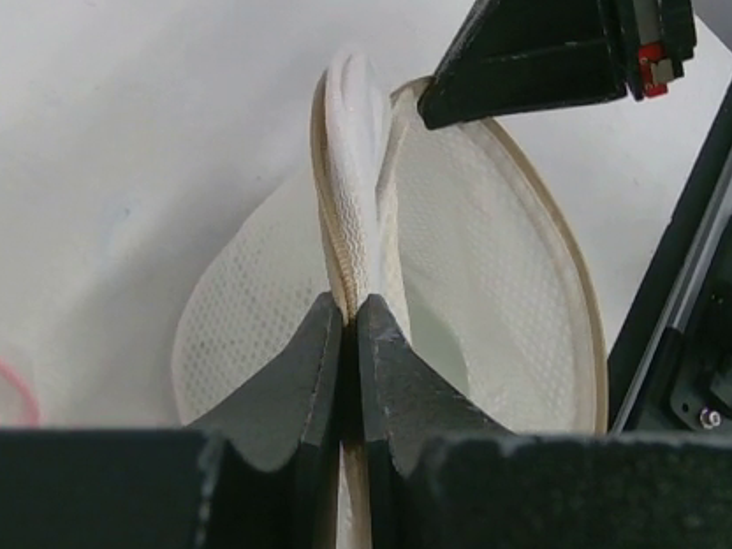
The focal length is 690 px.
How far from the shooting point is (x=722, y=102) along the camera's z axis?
2.006 feet

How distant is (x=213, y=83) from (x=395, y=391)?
1.128 feet

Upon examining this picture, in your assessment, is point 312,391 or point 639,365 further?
point 639,365

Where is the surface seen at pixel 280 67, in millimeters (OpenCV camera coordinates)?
(-53, -128, 419)

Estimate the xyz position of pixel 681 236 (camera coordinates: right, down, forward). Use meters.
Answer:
(0.250, -0.030, 0.546)

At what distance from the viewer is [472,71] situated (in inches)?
10.54

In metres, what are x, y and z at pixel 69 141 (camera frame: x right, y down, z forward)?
(-0.155, -0.070, 0.355)

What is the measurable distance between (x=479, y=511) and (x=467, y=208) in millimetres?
290

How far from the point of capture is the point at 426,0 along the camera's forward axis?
1.581ft

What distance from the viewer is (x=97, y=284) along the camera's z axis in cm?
34.7

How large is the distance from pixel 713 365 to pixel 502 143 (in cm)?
30.2

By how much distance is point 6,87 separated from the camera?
34.7 cm

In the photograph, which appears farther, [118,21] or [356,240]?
[118,21]

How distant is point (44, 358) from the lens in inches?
12.99

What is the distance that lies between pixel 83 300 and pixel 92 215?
44mm

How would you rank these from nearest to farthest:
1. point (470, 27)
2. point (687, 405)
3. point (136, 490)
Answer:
point (136, 490) < point (470, 27) < point (687, 405)

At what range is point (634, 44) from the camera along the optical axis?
0.23 meters

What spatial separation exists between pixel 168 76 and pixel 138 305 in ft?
0.44

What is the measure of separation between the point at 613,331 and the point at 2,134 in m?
0.40

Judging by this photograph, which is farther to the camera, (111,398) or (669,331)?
(669,331)

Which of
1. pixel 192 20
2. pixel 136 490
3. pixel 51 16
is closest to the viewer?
pixel 136 490

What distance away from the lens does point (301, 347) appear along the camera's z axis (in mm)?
111

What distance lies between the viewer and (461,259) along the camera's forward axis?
0.32m
